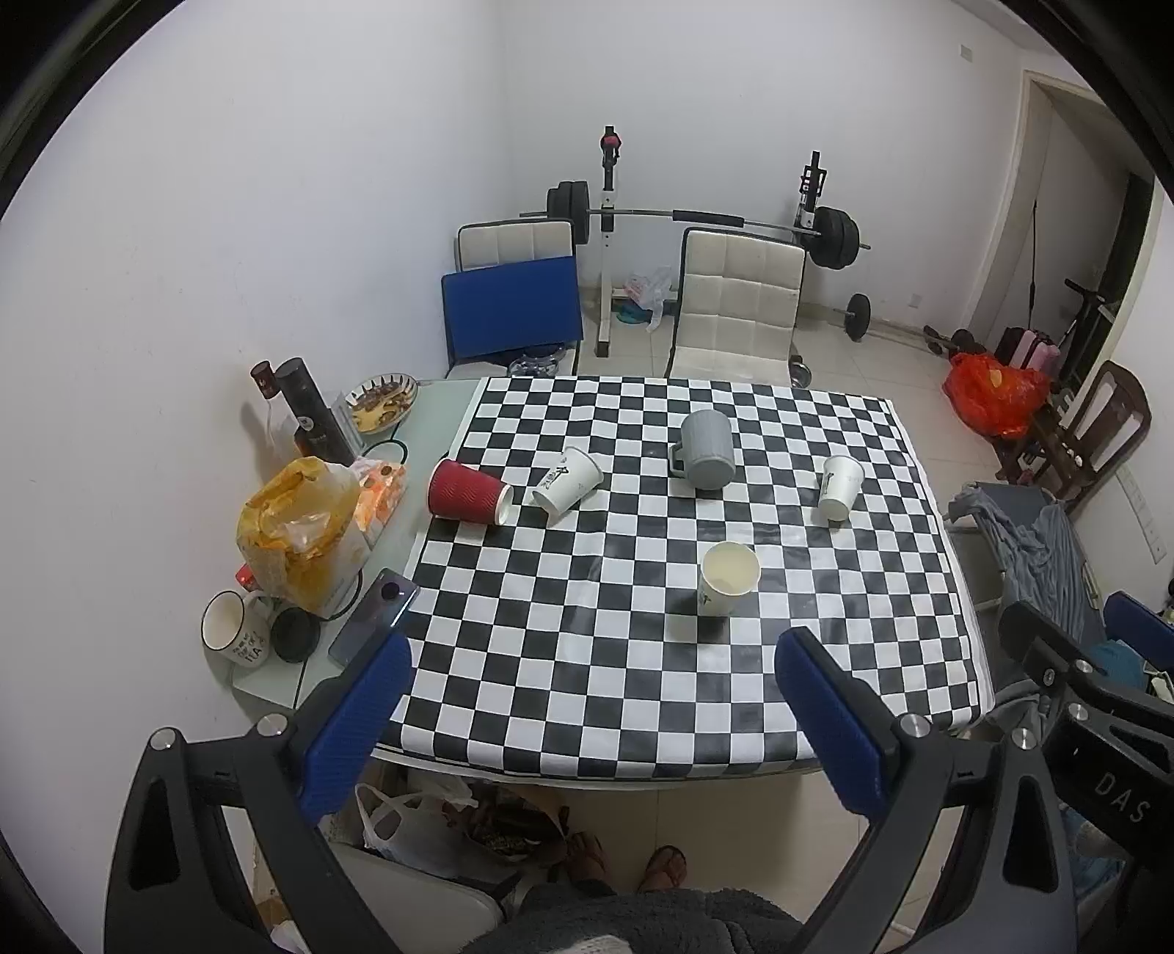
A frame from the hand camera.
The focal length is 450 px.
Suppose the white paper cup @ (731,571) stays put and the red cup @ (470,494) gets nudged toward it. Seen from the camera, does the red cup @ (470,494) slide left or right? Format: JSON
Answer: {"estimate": "right"}
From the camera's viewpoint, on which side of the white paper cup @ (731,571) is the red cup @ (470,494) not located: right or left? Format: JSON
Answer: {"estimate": "right"}
